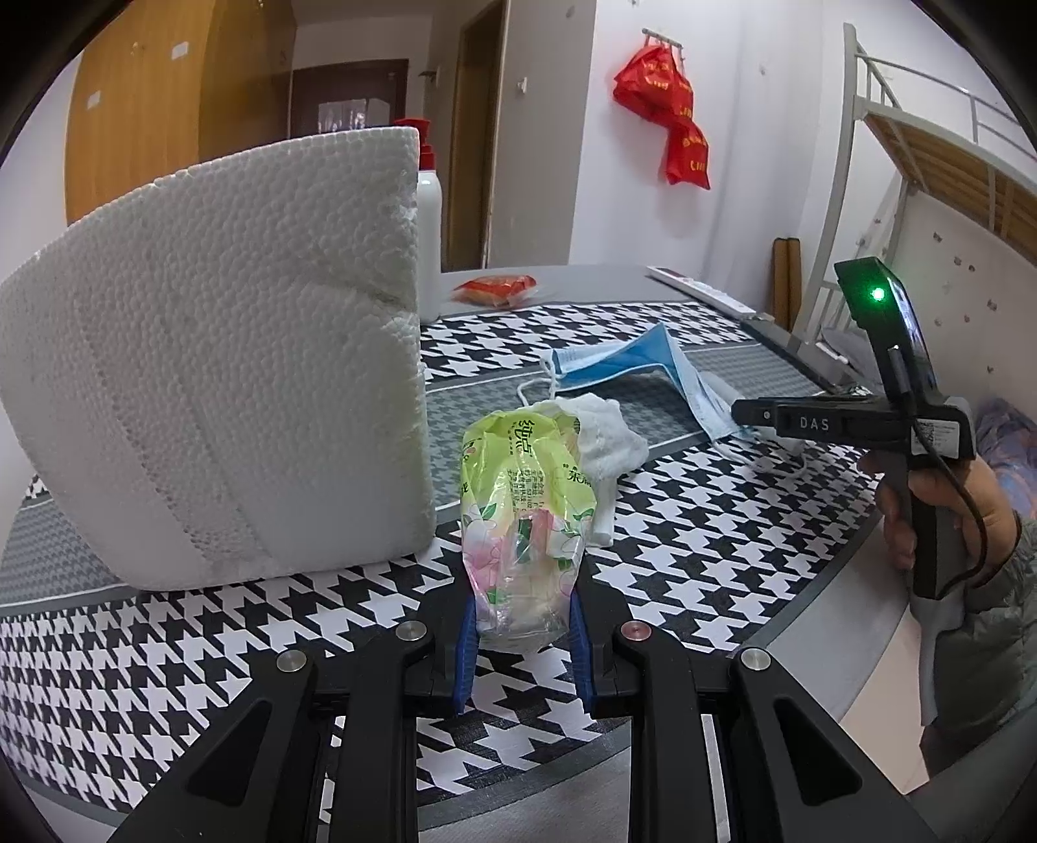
Q: Before I pick it up, is the crinkly plastic bag at (527, 498) wider than 0.6 in?
A: Yes
Q: Tell me: the blue face mask at (577, 367) or the white cloth at (610, 449), which is nearer the camera?
A: The closer one is the white cloth.
Q: Of the white foam box at (214, 388) and the red bag at (686, 147), which sits deeper in the scene?
A: The red bag is deeper.
Q: how far is it the blue face mask at (577, 367) to the white cloth at (610, 449)
Round it.
A: Around 4 in, point to point.
